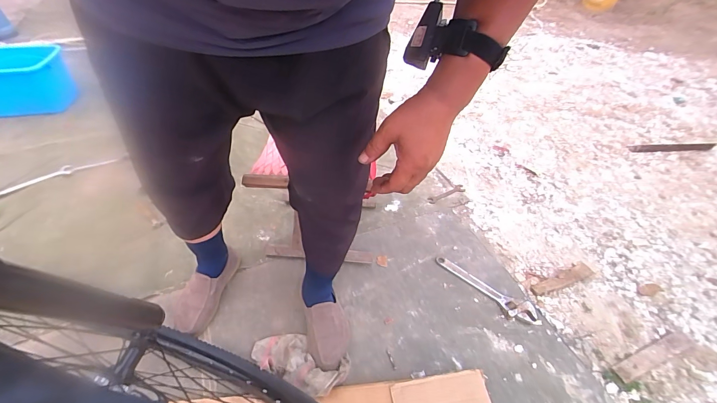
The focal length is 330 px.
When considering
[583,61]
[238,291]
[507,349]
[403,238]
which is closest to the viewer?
[507,349]

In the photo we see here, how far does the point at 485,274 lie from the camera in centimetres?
93.7

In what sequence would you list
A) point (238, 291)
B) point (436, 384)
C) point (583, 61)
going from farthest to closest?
point (583, 61)
point (238, 291)
point (436, 384)

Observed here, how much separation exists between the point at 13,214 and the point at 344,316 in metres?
1.075

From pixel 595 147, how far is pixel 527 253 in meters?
0.823

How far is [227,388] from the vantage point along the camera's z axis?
642 millimetres

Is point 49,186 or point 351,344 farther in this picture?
point 49,186

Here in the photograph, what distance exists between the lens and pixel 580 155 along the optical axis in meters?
1.398

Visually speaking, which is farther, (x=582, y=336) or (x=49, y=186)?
(x=49, y=186)

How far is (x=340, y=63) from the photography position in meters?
0.442

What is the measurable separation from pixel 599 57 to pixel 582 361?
2.009m

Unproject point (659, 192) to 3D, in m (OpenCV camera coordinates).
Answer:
(1.189, -0.037, 1.318)

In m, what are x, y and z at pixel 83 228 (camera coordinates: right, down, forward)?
(-0.827, 0.082, 1.005)

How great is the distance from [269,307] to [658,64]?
273.5cm

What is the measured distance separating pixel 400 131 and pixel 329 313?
21.97 inches

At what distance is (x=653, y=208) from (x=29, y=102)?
245.4 centimetres

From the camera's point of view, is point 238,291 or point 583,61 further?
point 583,61

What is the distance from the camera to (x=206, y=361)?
2.288ft

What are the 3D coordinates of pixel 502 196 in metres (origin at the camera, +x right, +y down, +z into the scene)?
(0.512, -0.019, 1.187)

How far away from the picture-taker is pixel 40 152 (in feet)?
4.150

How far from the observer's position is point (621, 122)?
1.678 meters

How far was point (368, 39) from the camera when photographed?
448 millimetres

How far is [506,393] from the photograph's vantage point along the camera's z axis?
0.724 metres
